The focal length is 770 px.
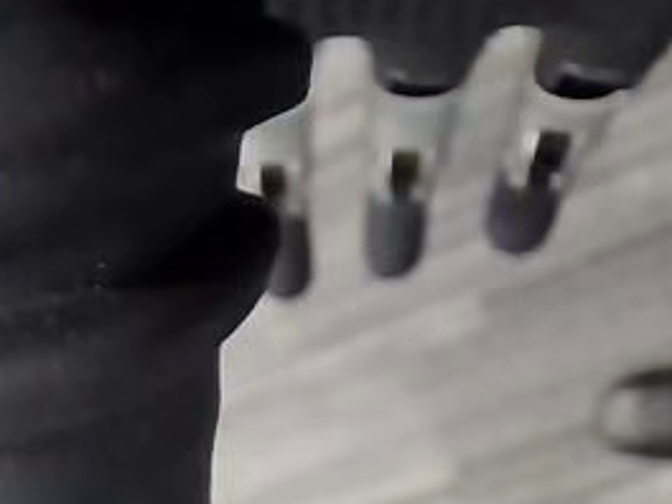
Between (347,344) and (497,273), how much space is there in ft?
0.388

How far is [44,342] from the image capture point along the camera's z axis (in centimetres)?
6.1

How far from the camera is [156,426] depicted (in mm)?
73

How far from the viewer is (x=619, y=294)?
1.633ft

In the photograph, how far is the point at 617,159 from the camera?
0.524 meters

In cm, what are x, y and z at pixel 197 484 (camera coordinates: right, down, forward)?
(-1.5, 2.5, 8.0)

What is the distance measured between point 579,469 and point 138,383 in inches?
18.15

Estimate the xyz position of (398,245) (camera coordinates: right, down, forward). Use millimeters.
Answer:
(19, -2, 239)

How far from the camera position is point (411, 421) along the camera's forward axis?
523 millimetres

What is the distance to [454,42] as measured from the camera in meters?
0.117

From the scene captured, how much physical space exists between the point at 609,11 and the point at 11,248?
3.40 inches

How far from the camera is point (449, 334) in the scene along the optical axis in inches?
20.91

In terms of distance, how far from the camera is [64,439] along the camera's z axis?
0.067 meters

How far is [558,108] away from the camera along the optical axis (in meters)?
0.166

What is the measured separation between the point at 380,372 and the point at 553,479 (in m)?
0.139

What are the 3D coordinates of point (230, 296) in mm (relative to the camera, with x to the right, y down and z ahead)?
(-10, 4, 72)
